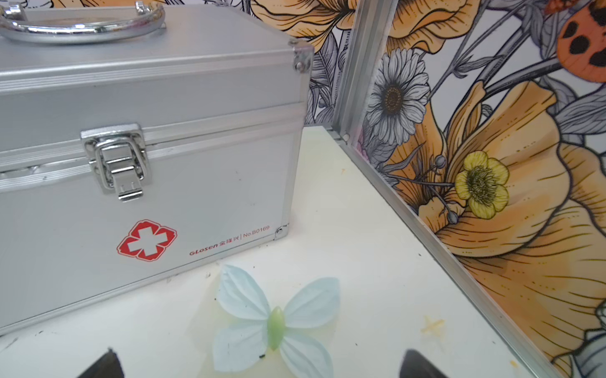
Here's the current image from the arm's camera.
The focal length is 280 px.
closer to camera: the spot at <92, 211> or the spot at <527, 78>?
the spot at <92, 211>
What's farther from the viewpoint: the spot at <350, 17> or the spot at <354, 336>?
the spot at <350, 17>
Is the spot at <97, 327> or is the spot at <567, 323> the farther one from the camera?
the spot at <567, 323>
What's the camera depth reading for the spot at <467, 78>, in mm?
344 mm
